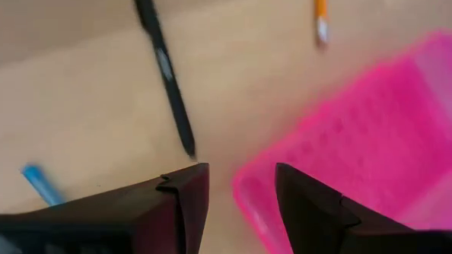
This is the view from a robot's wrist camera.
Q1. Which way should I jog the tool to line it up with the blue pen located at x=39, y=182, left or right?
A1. left

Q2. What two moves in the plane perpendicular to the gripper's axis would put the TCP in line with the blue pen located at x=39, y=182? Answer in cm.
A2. left: 13.0 centimeters / down: 3.6 centimeters

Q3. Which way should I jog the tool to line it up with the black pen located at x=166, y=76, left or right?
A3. left

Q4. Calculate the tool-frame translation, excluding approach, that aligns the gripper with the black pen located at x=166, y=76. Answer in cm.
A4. left: 4.5 centimeters / up: 3.1 centimeters

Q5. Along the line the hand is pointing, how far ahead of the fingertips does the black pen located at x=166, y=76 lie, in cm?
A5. 9.2 centimeters

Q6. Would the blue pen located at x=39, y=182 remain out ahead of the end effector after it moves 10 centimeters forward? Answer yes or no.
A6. no

